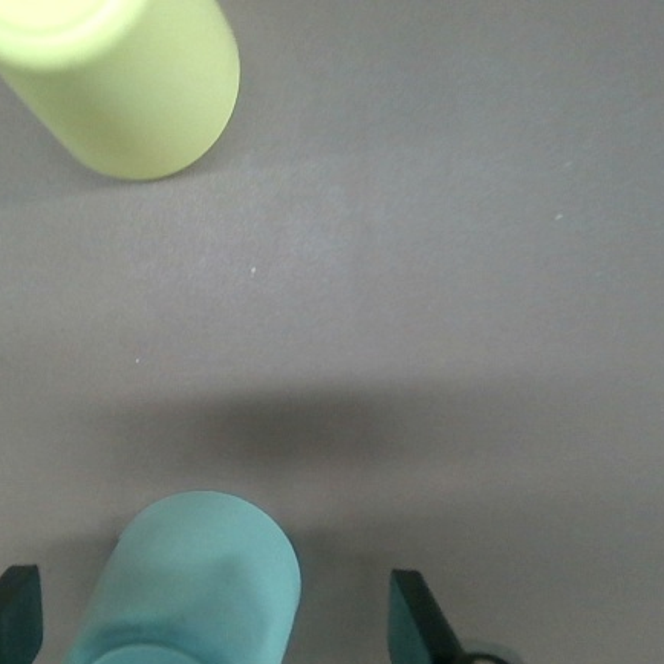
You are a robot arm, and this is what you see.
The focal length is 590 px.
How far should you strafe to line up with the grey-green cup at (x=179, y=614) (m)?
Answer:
left by 0.010 metres
